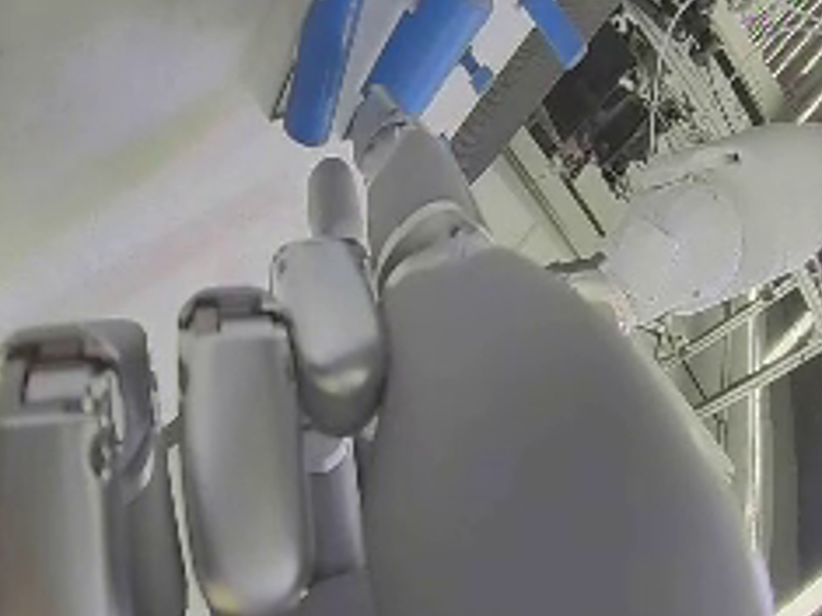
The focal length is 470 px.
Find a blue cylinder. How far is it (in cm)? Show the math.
Pixel: (428, 43)
Opposite edges: (407, 16), (463, 52)
Size in the image = √((463 − 407)² + (52 − 16)²) = 67 px
Real size ≈ 2.0 cm
Distance from the camera = focal length × real size ÷ size in the image = 470 × 2.0 ÷ 67 = 14.0 cm
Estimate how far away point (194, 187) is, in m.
0.145
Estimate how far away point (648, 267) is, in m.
0.357
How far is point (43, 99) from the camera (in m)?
0.073
